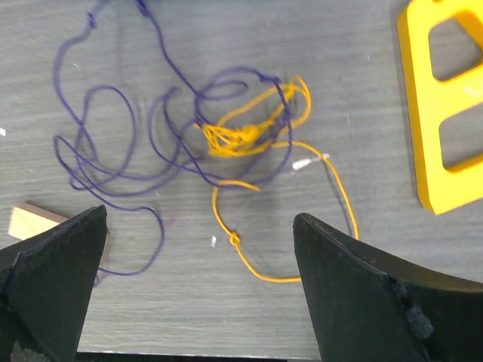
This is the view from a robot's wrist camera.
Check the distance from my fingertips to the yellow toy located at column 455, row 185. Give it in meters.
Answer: 0.164 meters
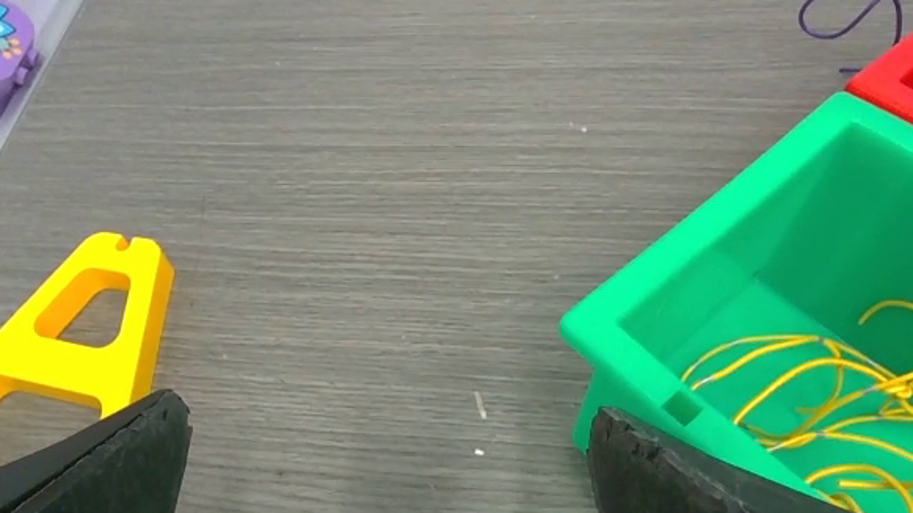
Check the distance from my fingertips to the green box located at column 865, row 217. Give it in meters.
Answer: 0.165 meters
